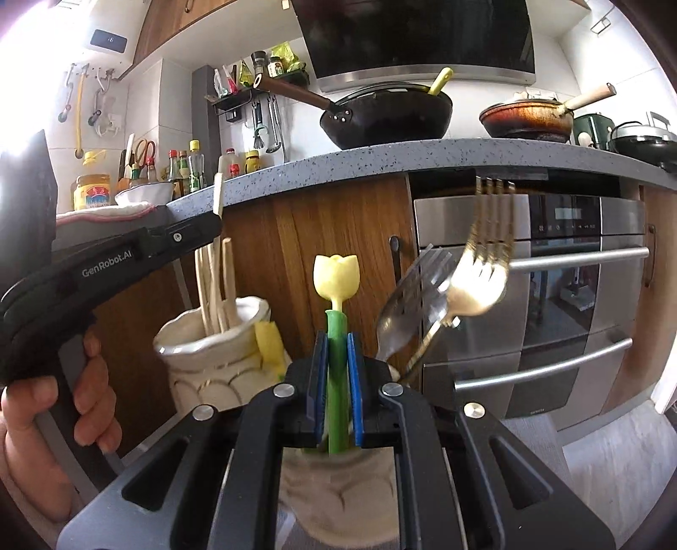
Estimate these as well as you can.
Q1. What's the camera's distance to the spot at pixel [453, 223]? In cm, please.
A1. 36.1 centimeters.

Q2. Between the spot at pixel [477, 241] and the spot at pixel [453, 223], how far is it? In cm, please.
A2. 29.1 centimeters.

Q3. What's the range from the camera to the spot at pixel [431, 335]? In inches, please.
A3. 4.1 inches.

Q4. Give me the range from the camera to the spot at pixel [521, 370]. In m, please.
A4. 0.366 meters.

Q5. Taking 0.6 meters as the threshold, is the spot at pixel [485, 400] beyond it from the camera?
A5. No.

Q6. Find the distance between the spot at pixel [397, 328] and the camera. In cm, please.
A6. 12.6 centimeters.

